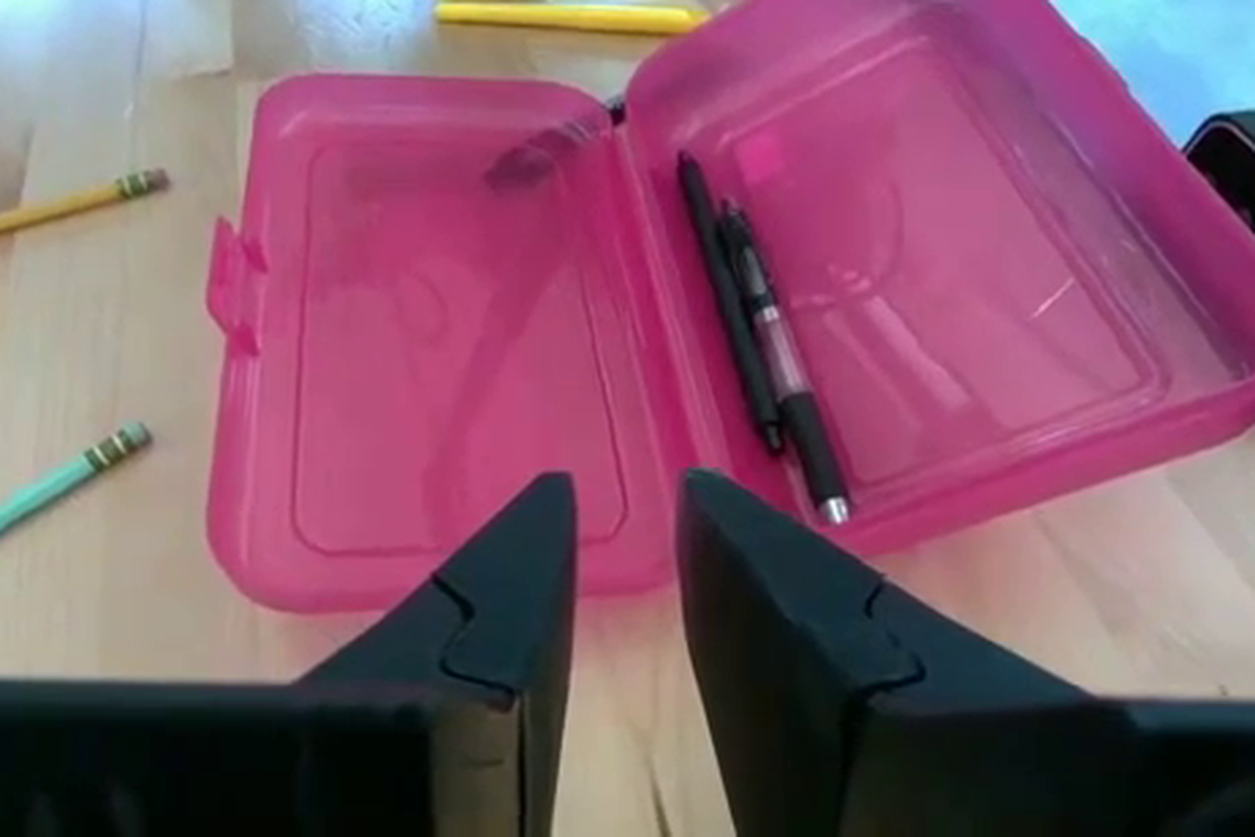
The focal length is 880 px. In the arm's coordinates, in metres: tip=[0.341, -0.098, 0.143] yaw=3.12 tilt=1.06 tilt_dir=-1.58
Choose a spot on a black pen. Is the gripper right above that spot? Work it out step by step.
Black pen: at (759, 354)
Spot straight below the gripper: (576, 814)
Gap right in the image ~ 0.066 m
Gap up in the image ~ 0.137 m
Image right, in the arm's axes = (cos(yaw), sin(yaw)) = (cos(3.12), sin(3.12)) = (-1.000, 0.022)
Image up, in the arm's axes = (-sin(yaw), cos(yaw)) = (-0.022, -1.000)
Move = gap right * image right + gap up * image up = 0.066 * (-1.000, 0.022) + 0.137 * (-0.022, -1.000) = (-0.069, -0.136) m
New position = tip + move = (0.341, -0.098) + (-0.069, -0.136) = (0.272, -0.234) m
Length of the move = sqrt((-0.069)**2 + (-0.136)**2) = 0.153 m
Lined up (within 0.02 m)? 0.153 >= 0.02, so no
